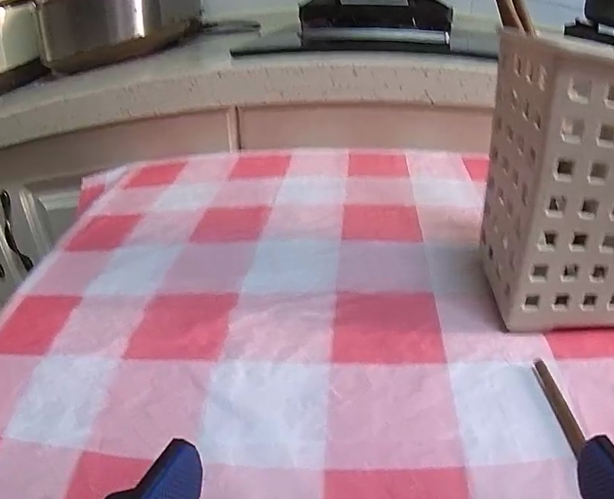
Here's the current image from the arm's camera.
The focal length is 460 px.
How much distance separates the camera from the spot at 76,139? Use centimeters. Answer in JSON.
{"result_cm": 48.4}

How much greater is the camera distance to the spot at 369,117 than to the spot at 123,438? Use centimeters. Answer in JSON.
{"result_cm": 26.2}

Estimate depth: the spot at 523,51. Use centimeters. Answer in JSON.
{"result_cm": 17.8}

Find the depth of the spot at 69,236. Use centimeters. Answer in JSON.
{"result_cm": 36.3}

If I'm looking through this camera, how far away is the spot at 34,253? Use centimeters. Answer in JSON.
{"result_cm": 58.1}

